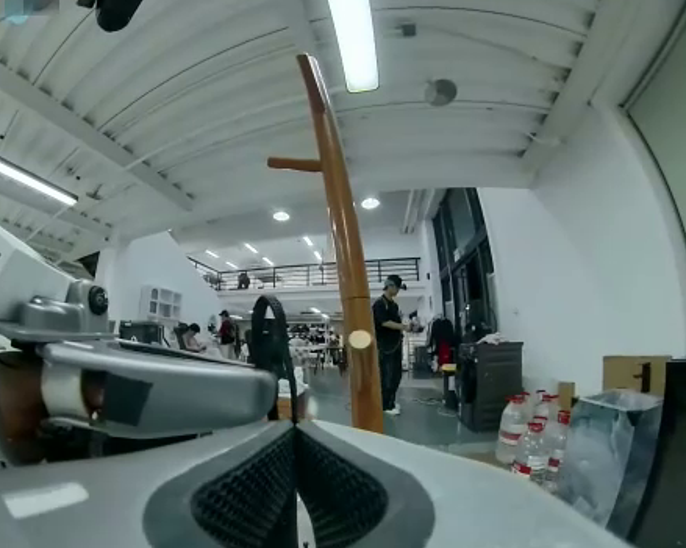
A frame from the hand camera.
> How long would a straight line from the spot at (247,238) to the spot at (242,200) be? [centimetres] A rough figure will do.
Just about 281 centimetres.
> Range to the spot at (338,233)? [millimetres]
The camera is 260 millimetres from the spot at (338,233).
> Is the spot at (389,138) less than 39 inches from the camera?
No.
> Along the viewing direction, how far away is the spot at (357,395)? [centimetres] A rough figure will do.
About 21 centimetres from the camera.
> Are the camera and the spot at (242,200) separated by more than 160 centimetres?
Yes.
